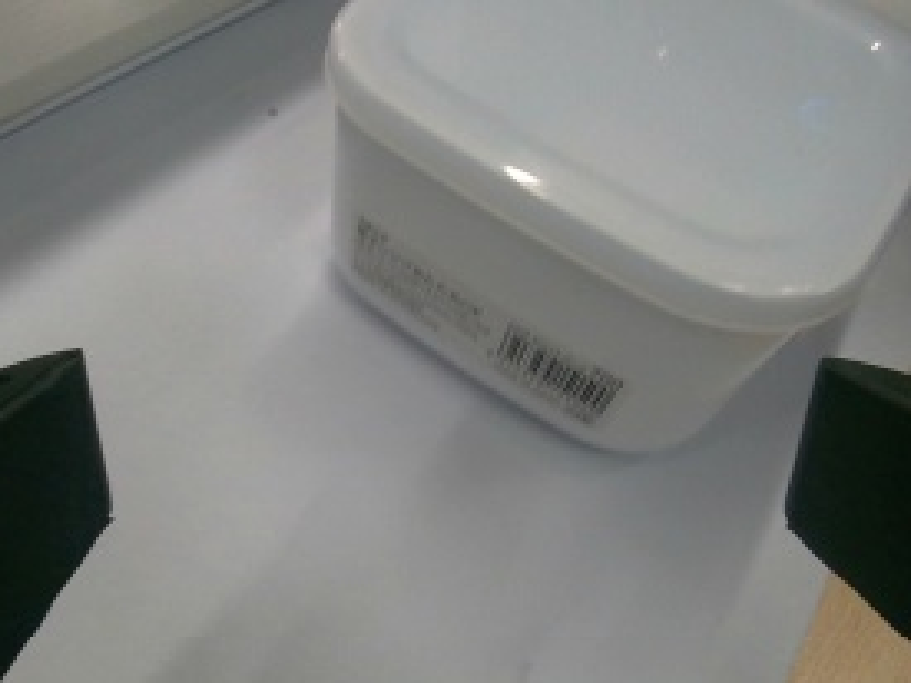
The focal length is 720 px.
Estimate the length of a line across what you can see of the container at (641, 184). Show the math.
Actual span: about 11.4 cm
Edges: (332, 227), (892, 227)
Span in the image = 892 - 332 = 560 px
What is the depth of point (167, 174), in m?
0.205
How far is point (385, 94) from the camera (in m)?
0.135
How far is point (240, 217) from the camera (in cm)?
19.9
